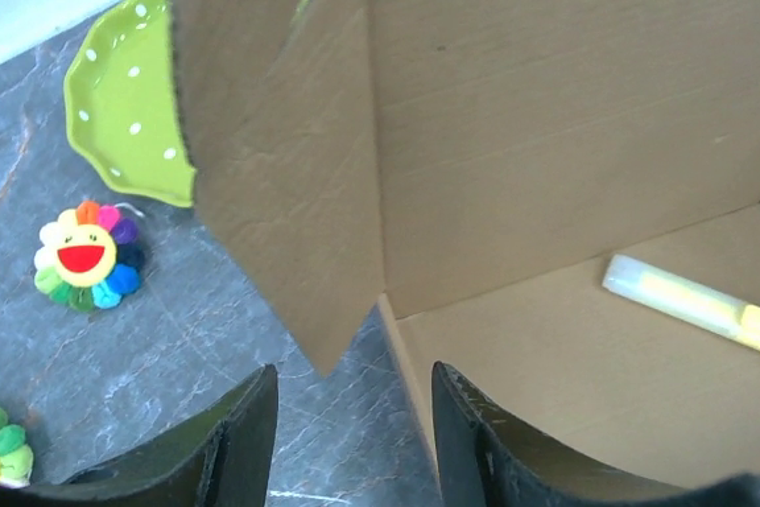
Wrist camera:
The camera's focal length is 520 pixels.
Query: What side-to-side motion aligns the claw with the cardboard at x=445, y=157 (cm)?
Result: right by 3.1 cm
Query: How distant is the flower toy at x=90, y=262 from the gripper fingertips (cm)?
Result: 24.3 cm
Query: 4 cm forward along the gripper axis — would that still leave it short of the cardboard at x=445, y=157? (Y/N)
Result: Y
